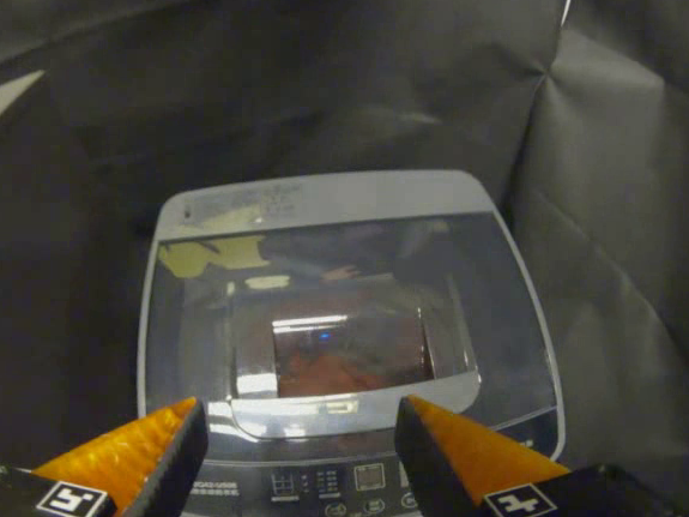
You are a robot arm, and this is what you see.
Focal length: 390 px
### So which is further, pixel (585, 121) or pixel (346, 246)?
pixel (585, 121)

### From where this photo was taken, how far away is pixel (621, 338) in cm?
48.3

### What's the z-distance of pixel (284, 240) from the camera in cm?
32.0

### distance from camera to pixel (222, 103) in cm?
51.0

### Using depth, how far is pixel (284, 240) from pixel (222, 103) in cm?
33.6

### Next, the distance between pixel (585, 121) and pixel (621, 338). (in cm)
38.9

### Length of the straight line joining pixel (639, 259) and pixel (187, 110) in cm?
71.5

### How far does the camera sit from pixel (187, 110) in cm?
49.9

